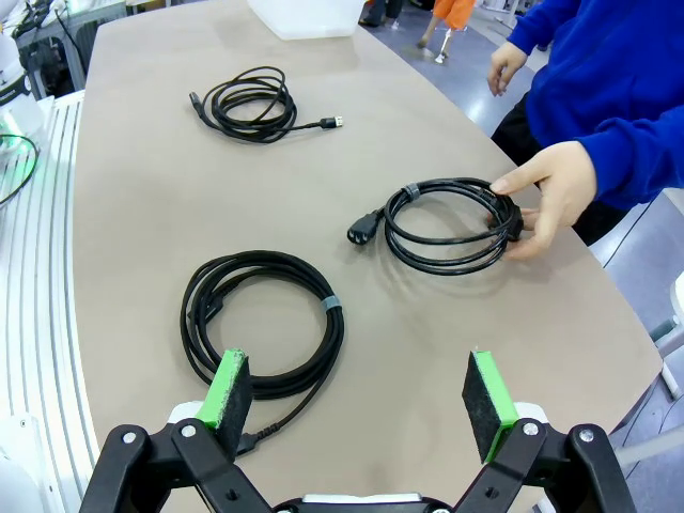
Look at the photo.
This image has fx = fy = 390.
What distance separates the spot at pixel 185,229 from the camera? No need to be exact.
0.39 metres
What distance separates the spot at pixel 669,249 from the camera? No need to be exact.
1.92 metres
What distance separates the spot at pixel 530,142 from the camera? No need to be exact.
0.73 metres
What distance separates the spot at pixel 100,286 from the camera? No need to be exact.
0.33 metres
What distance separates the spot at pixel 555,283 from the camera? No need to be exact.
0.41 metres
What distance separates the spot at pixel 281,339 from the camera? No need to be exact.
0.33 metres
